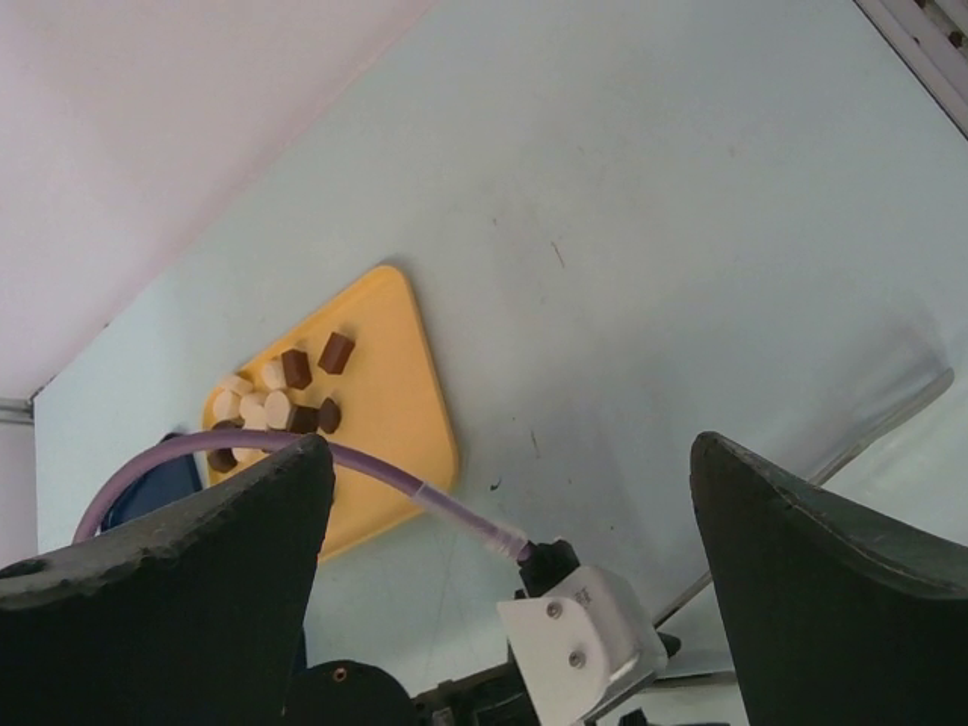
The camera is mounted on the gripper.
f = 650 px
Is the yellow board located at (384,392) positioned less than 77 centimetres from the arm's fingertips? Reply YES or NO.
YES.
